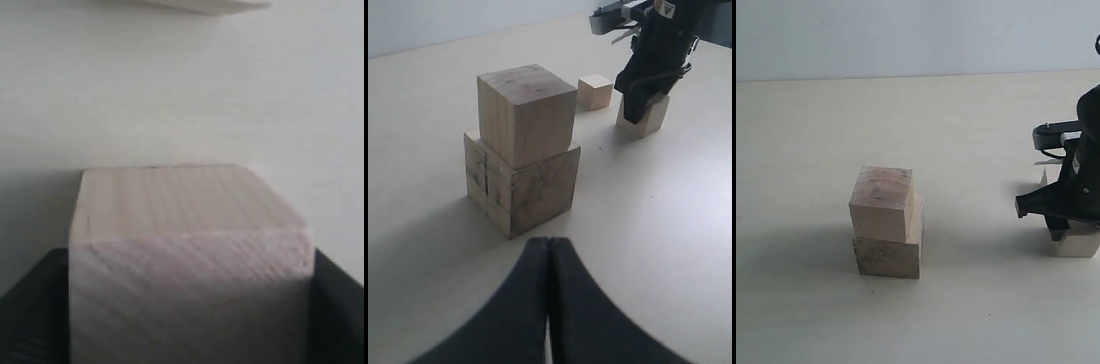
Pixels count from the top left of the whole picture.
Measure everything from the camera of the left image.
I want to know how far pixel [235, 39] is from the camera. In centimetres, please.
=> Approximately 13.5 centimetres
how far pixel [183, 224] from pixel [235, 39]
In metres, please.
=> Approximately 0.068 metres
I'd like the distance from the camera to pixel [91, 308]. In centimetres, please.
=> Approximately 8.7 centimetres
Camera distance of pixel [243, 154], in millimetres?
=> Approximately 144 millimetres
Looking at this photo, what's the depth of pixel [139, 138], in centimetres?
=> Approximately 13.8 centimetres
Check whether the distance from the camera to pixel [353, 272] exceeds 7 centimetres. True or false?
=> True
